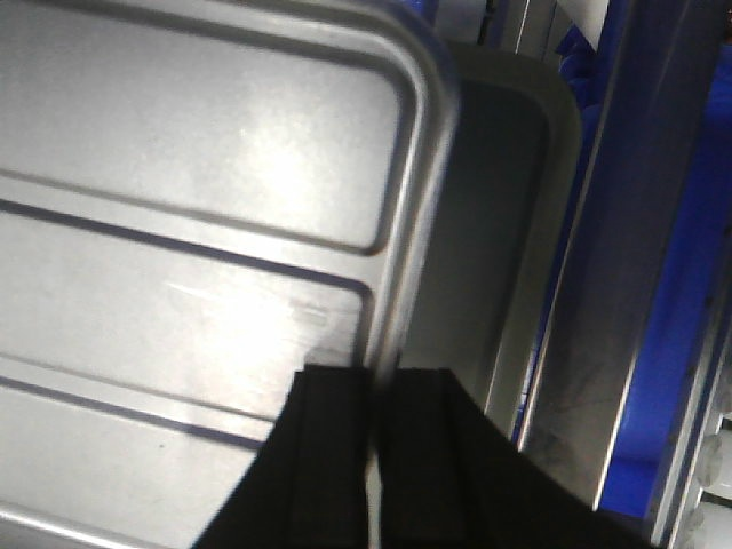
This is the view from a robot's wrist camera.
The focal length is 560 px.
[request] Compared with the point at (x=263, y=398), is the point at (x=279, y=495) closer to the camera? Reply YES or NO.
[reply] YES
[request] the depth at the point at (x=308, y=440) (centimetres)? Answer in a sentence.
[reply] The point at (x=308, y=440) is at a depth of 8.6cm.
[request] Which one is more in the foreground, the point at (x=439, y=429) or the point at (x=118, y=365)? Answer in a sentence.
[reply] For the point at (x=439, y=429) versus the point at (x=118, y=365), closer to the camera is the point at (x=439, y=429).
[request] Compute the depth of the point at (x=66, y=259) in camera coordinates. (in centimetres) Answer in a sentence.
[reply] The range from the camera to the point at (x=66, y=259) is 12.3cm.
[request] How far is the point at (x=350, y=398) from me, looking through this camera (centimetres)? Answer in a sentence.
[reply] Measured from the camera, the point at (x=350, y=398) is 9.8cm away.
